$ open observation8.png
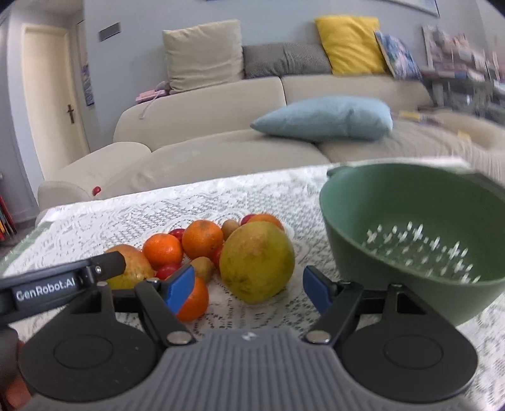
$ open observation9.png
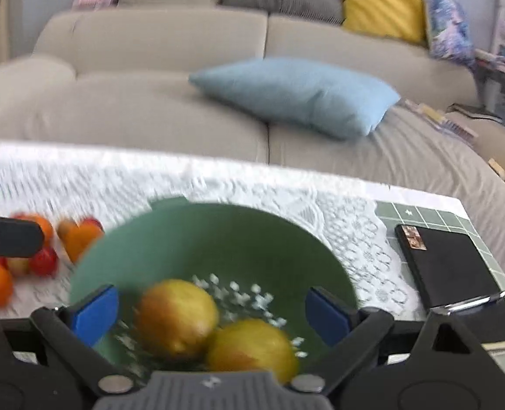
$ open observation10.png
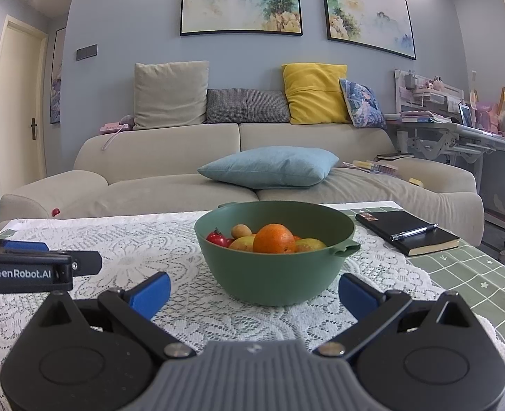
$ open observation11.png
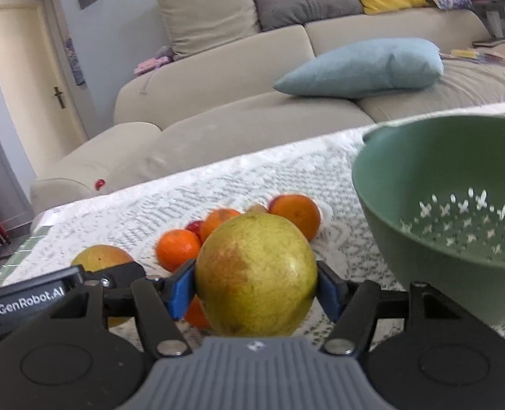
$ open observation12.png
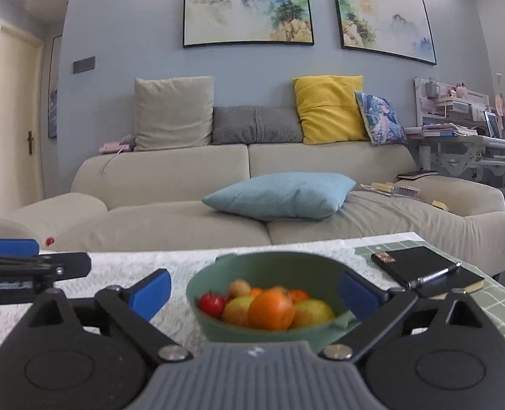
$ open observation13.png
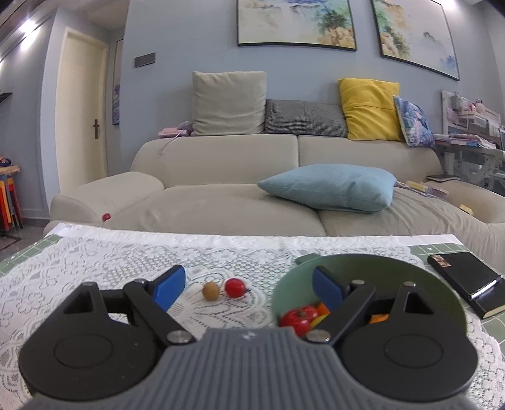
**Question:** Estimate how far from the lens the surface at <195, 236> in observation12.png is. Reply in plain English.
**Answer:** The distance from the camera to the surface at <195, 236> in observation12.png comes out to 77.0 cm.

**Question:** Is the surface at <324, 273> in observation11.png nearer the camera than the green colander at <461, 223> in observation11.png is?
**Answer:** yes

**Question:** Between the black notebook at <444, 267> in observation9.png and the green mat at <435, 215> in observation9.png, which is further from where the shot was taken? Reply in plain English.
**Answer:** For the green mat at <435, 215> in observation9.png versus the black notebook at <444, 267> in observation9.png, the deeper object is the green mat.

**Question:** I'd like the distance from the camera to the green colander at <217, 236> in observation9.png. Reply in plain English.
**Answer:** The picture puts the green colander at <217, 236> in observation9.png at a depth of 29.1 cm.

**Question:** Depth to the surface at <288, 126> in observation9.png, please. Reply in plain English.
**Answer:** From where the picture was taken, the surface at <288, 126> in observation9.png is about 72.5 cm away.

